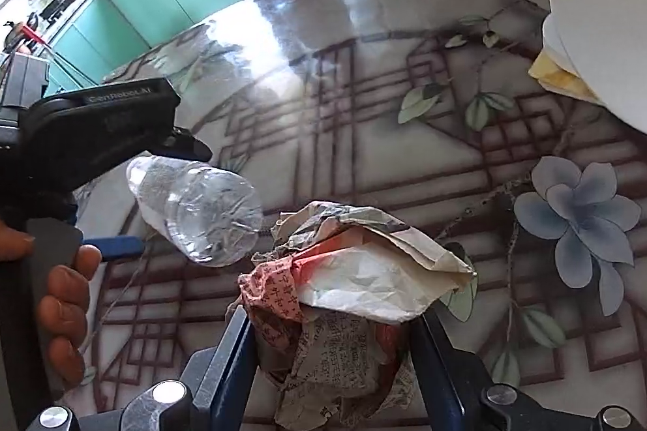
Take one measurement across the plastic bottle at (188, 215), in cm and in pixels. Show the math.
Actual size ~ 5.6 cm
Edge pixels: (178, 248), (205, 163)
Apparent size = sqrt((205 - 178)**2 + (248 - 163)**2) = 89 px
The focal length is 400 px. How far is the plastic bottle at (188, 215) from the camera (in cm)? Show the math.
Distance from the camera = focal length * actual size / apparent size = 400 * 5.6 / 89 = 25.2 cm
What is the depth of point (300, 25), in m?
0.410
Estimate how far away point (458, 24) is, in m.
0.306
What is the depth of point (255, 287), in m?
0.098
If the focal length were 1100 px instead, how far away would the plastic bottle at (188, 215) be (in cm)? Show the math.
Distance from the camera = focal length * actual size / apparent size = 1100 * 5.6 / 89 = 69.2 cm
